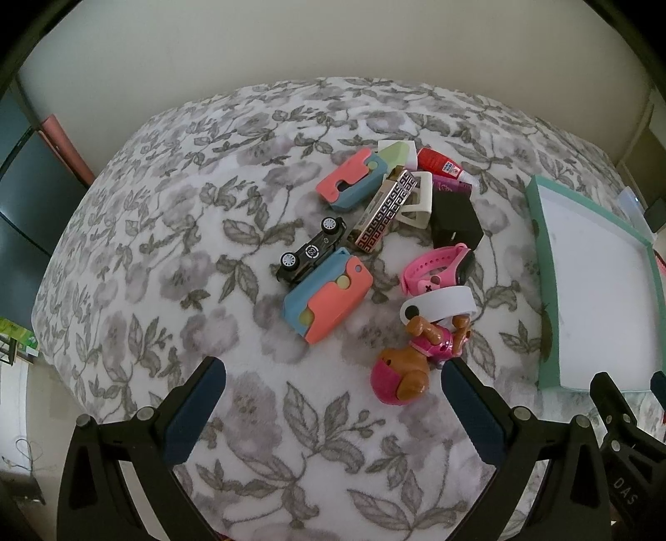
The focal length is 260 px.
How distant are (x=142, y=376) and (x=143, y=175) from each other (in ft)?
1.226

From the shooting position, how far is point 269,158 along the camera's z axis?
0.299 metres

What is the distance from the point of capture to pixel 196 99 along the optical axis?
0.481 metres

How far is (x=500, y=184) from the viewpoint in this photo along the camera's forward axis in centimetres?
24.0

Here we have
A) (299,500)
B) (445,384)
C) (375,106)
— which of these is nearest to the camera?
(445,384)

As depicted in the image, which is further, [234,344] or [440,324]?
[234,344]

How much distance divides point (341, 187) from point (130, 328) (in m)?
0.279

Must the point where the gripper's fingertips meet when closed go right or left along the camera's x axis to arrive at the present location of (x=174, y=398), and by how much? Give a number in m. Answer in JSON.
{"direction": "left", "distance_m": 0.055}

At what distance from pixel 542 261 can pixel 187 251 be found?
0.372 metres

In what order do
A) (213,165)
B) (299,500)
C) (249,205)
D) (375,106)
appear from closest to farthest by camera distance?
(299,500)
(249,205)
(213,165)
(375,106)

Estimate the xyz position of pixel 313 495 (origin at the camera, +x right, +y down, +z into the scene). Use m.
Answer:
(-0.014, 0.159, 0.146)

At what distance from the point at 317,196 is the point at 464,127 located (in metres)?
0.235

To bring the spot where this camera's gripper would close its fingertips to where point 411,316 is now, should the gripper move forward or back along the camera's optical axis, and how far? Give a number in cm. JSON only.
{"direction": "forward", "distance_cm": 2.8}

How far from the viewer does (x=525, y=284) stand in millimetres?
192

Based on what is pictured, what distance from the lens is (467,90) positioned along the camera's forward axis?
0.345 metres

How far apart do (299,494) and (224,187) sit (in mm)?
333

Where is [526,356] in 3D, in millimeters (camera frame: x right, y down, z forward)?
(166, 60, 167)

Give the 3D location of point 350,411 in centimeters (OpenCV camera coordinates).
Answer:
(1.3, 9.3, 17.3)

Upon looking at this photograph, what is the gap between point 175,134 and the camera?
1.313ft

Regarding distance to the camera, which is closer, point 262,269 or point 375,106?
point 262,269

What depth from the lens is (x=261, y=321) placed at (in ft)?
0.687

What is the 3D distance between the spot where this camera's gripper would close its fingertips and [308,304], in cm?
5.7

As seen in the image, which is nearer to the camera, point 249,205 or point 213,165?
point 249,205

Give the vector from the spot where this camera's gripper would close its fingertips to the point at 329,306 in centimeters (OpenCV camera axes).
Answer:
(-0.2, -2.0, 5.3)

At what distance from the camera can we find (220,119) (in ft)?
1.261

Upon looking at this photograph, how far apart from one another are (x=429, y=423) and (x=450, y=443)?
0.025 m

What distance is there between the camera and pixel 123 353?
0.213m
